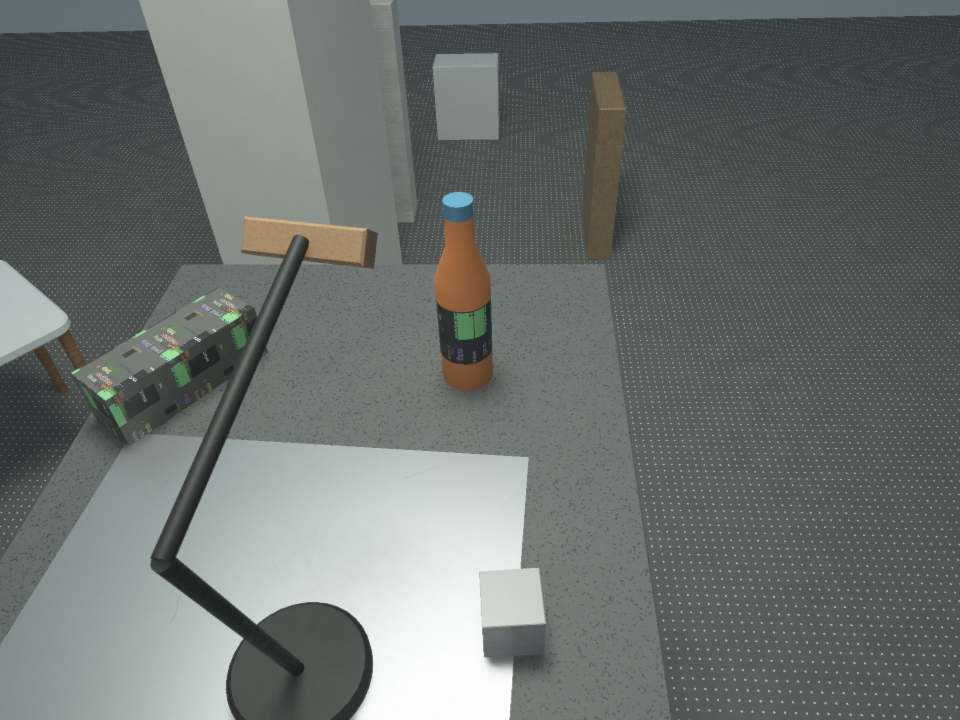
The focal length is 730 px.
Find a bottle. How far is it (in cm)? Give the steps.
Position in the image: (463, 300)
Edge pixels: (435, 291), (490, 290)
Size in the image = √((490 − 435)² + (291 − 290)²) = 55 px
Actual size ≈ 5.8 cm
Distance = focal length × actual size ÷ size in the image = 730 × 5.8 ÷ 55 = 77.0 cm
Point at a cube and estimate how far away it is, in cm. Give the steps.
Position in the image: (512, 612)
Edge pixels: (510, 569), (515, 655)
Size in the image = √((515 − 510)² + (655 − 569)²) = 86 px
Actual size ≈ 6.9 cm
Distance = focal length × actual size ÷ size in the image = 730 × 6.9 ÷ 86 = 58.6 cm
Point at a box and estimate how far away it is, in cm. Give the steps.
Position in the image: (167, 365)
Edge pixels: (153, 326), (196, 400)
Size in the image = √((196 − 153)² + (400 − 326)²) = 86 px
Actual size ≈ 9.7 cm
Distance = focal length × actual size ÷ size in the image = 730 × 9.7 ÷ 86 = 82.3 cm
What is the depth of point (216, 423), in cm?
41.5
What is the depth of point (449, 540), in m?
0.689
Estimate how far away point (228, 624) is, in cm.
45.7
